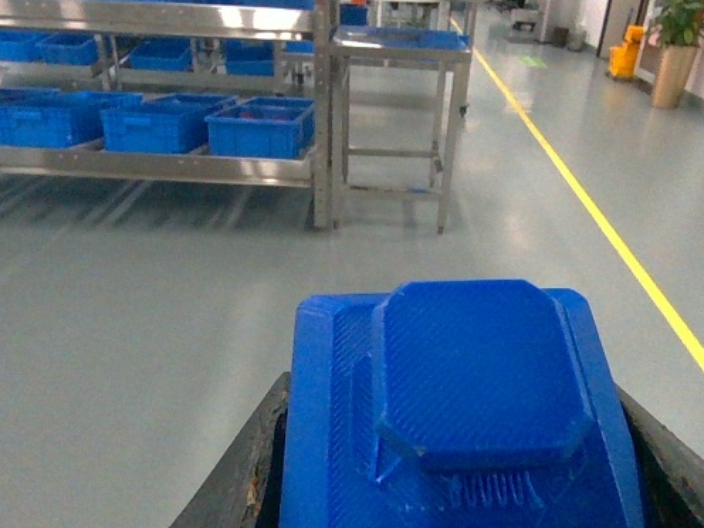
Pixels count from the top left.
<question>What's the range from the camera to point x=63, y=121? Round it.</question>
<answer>225 centimeters</answer>
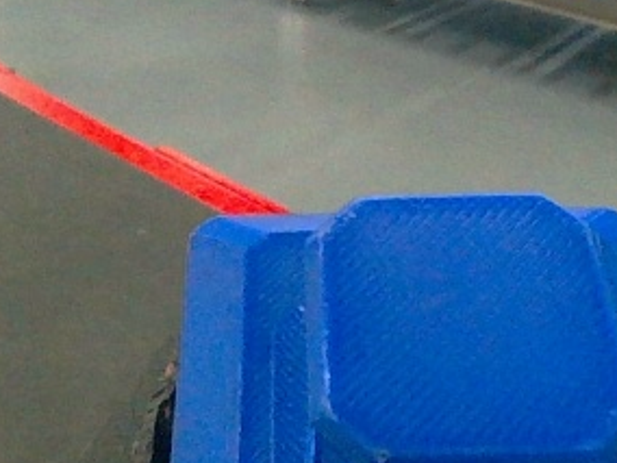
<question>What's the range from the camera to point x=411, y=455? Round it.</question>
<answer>6 centimeters</answer>
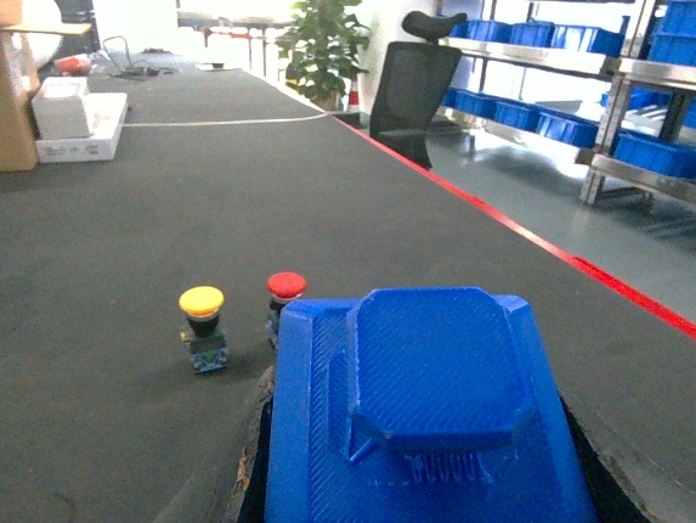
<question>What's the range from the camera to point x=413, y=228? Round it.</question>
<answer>81 centimeters</answer>
